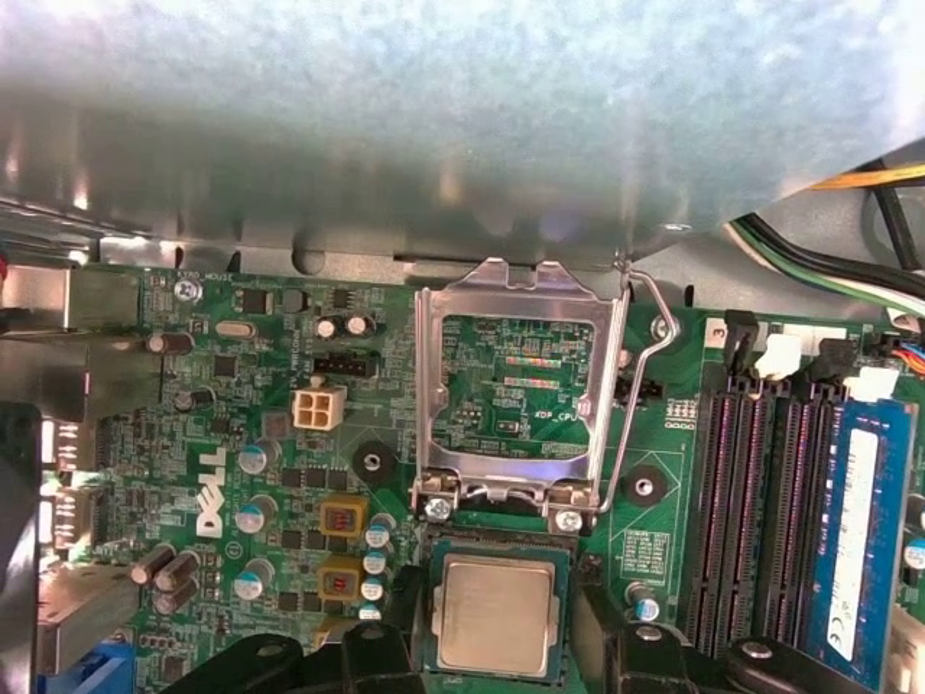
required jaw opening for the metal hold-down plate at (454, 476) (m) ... 0.047
